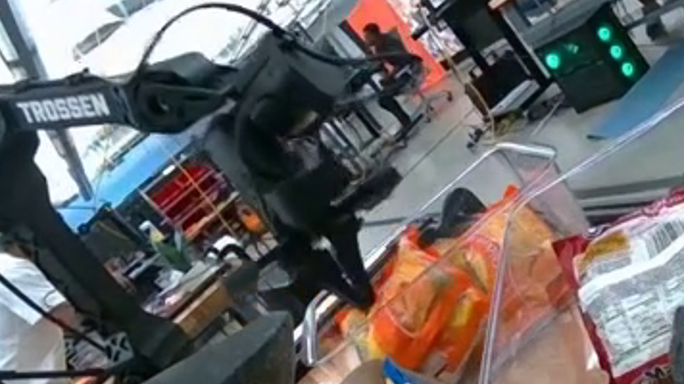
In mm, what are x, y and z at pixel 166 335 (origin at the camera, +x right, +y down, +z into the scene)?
(-194, 162, 719)

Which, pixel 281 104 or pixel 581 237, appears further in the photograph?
pixel 281 104

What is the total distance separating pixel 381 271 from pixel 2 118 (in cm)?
37.6

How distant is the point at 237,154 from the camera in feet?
1.809

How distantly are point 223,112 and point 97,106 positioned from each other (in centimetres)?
12.5

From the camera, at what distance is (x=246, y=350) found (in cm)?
8.7

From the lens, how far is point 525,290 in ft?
1.159

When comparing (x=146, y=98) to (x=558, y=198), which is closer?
(x=558, y=198)

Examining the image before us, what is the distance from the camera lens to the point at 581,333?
34.5 centimetres

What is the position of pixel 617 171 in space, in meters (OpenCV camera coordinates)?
(0.198, -0.015, 0.425)

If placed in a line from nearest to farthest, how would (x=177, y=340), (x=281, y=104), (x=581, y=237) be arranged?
1. (x=581, y=237)
2. (x=281, y=104)
3. (x=177, y=340)

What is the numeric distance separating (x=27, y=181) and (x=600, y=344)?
591 mm

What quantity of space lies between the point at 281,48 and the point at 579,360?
345 millimetres

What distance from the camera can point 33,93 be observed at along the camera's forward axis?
2.016 ft

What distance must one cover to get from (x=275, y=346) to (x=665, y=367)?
26.9cm

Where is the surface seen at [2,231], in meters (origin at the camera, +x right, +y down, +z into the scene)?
(-0.340, 0.042, 0.678)

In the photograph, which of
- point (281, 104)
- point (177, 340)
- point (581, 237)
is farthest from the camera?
point (177, 340)

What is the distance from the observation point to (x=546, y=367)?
33.1 cm

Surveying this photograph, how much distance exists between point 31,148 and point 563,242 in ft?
1.737

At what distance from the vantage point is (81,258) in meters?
0.700

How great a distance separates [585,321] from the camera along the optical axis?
33.0cm

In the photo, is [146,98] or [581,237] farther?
[146,98]

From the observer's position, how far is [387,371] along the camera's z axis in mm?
295
